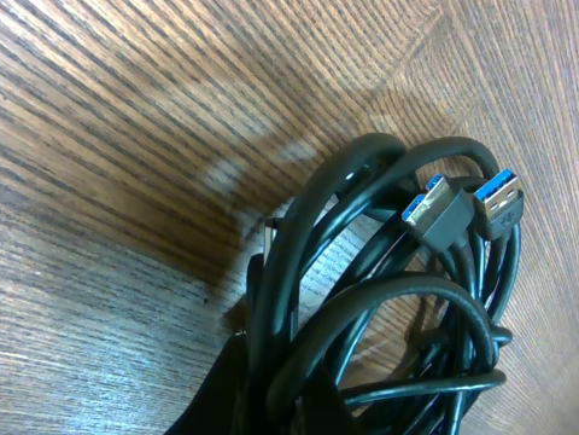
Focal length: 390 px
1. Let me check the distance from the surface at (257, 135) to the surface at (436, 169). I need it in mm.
About 73 mm.
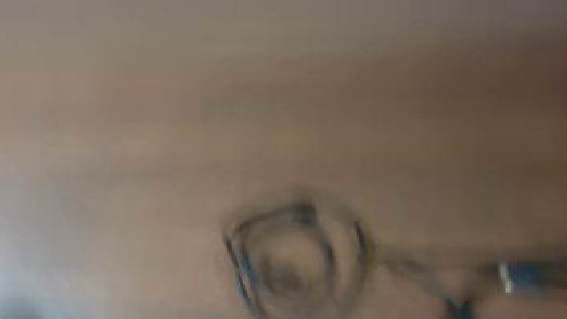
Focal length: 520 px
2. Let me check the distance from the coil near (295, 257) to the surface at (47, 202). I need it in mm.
About 316 mm.
